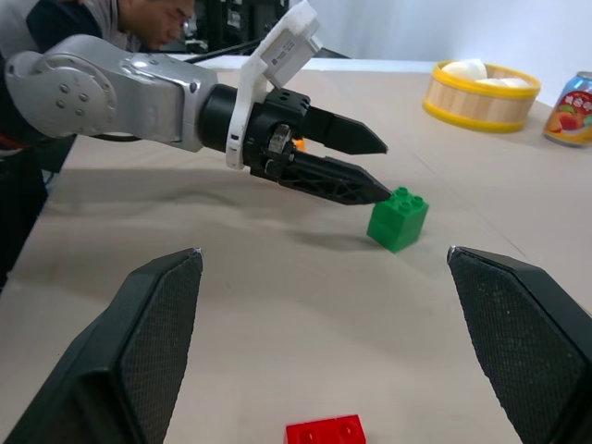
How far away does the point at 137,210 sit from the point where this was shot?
The camera is 12.2 in from the point at 137,210.

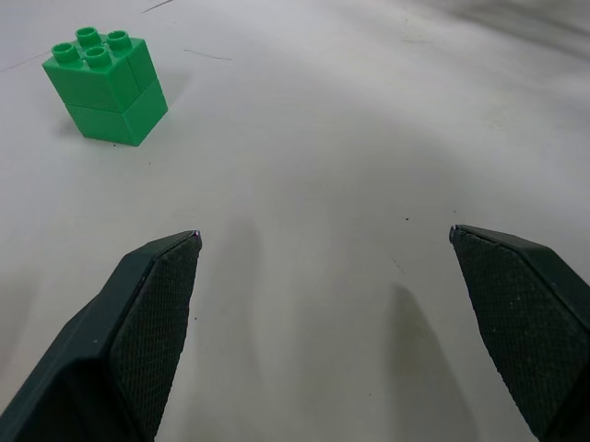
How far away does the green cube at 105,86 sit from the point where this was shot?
The camera is 6.0 in from the green cube at 105,86.

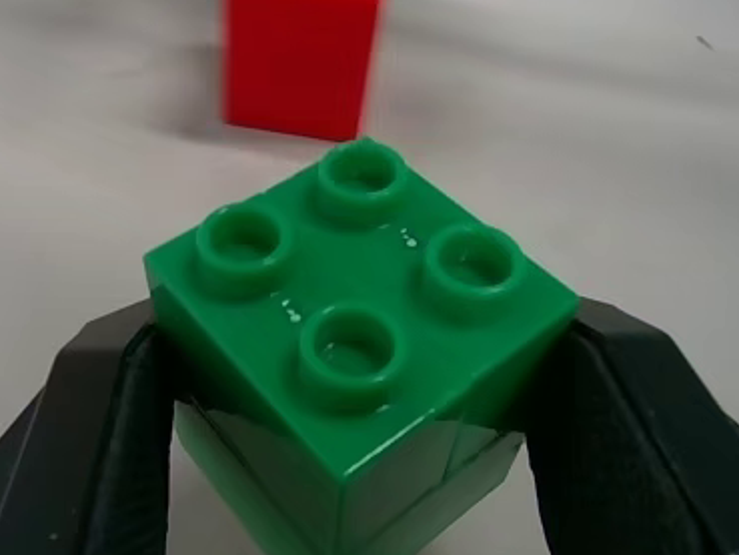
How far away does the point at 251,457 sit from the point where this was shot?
The camera is 3.4 in from the point at 251,457.

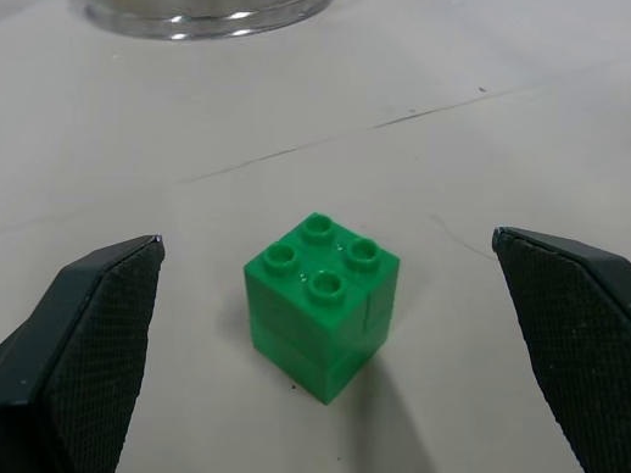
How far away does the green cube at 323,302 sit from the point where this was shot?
The camera is 4.7 in from the green cube at 323,302.

